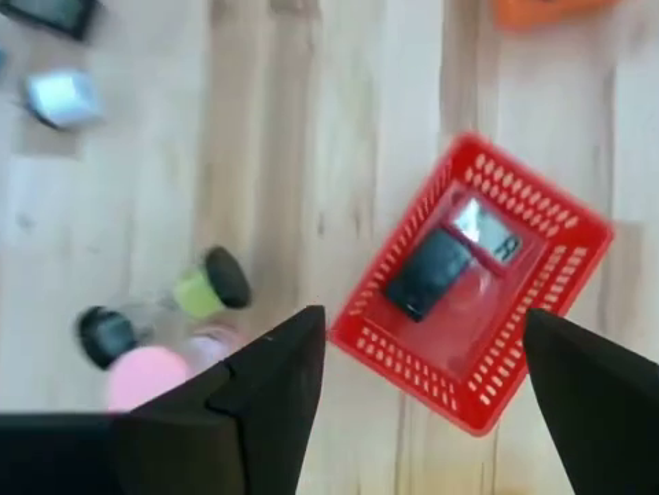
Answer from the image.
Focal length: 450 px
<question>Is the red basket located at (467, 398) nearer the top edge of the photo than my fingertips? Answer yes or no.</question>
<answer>No</answer>
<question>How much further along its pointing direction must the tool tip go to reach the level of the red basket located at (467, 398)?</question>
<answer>About 14.7 centimetres</answer>
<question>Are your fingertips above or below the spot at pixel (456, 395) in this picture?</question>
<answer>Above</answer>
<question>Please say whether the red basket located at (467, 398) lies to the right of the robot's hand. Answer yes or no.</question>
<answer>Yes</answer>
